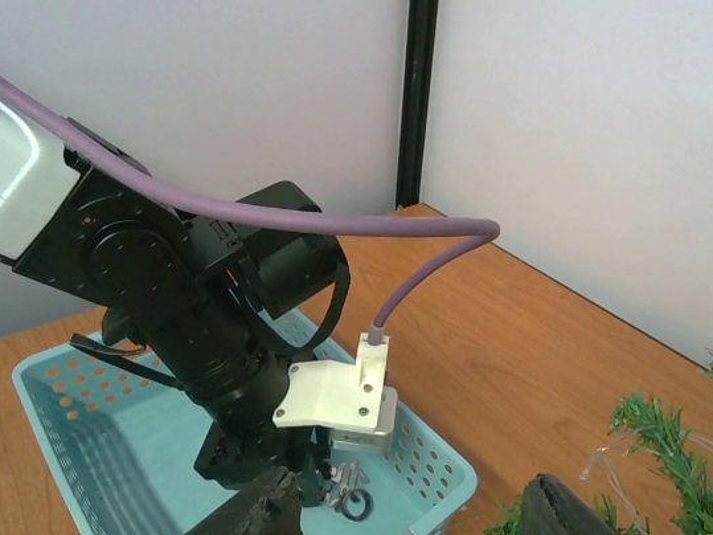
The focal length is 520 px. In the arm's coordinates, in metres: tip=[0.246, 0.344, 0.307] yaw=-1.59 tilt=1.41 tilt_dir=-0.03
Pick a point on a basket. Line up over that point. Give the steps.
Basket: pixel (121, 437)
Going straight down, the gripper lands: below the image
Gap right in the image ≈ -0.226 m
Gap up in the image ≈ 0.229 m
Image right, in the arm's axes = (cos(yaw), sin(yaw)) = (cos(-1.59), sin(-1.59)) = (-0.019, -1.000)
Image up, in the arm's axes = (-sin(yaw), cos(yaw)) = (1.000, -0.019)
Move = gap right * image right + gap up * image up = -0.226 * (-0.019, -1.000) + 0.229 * (1.000, -0.019) = (0.233, 0.222) m
Target = tip + move = (0.246, 0.344) + (0.233, 0.222) = (0.479, 0.566) m
Length of the move = sqrt(0.233^2 + 0.222^2) = 0.322 m
Already lined up (within 0.02 m)? 0.322 >= 0.02, so no
